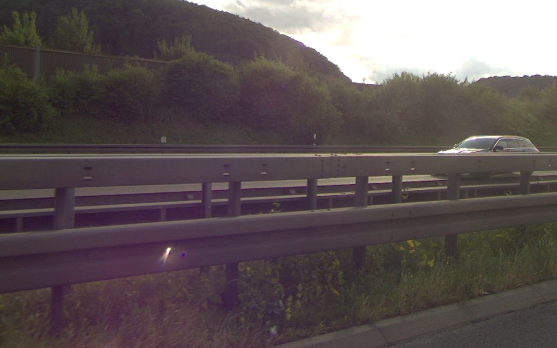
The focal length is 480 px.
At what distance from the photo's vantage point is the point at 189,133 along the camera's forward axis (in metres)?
26.1

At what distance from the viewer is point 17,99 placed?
824 inches

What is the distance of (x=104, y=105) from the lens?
24.5m

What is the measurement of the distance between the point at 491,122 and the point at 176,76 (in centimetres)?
2622

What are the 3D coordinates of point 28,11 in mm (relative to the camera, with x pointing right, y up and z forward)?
(-15025, 9406, 27619)

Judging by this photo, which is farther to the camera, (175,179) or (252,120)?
(252,120)

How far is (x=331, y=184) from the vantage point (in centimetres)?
631

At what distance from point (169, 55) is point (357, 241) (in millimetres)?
30564

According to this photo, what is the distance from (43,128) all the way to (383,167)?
21370mm

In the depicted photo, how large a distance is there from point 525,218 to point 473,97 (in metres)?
37.9

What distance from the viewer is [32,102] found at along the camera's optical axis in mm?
21191

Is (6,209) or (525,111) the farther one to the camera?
(525,111)

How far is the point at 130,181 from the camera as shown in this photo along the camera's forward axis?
322cm

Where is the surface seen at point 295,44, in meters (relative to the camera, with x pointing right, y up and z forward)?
(1.41, 10.25, 39.21)

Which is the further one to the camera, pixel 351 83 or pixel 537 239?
pixel 351 83

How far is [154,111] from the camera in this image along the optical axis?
26.3 m

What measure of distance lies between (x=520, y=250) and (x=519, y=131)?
145 ft

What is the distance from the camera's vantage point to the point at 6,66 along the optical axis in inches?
863

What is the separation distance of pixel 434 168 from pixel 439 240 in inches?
34.4

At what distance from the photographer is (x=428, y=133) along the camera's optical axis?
37.5 meters

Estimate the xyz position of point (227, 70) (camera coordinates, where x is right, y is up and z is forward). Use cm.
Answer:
(-299, 580, 2783)

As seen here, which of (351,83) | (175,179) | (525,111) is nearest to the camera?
(175,179)

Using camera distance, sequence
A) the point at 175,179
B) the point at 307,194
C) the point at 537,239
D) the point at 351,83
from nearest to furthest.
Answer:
the point at 175,179
the point at 307,194
the point at 537,239
the point at 351,83
